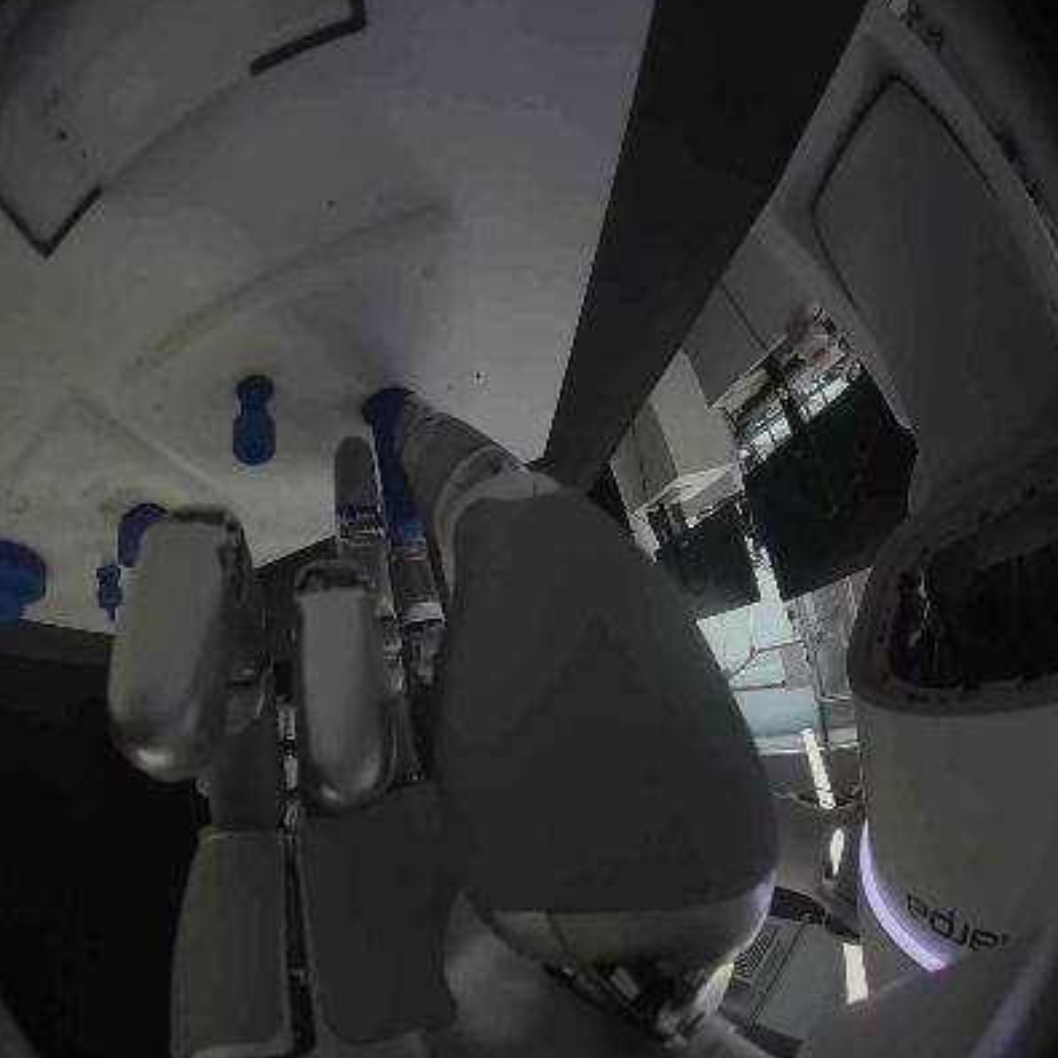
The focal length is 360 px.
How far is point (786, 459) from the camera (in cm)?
85.8
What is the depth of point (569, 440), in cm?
24.3
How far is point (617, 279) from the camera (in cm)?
12.3
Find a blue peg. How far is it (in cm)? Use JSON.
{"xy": [255, 416], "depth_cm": 9.2}
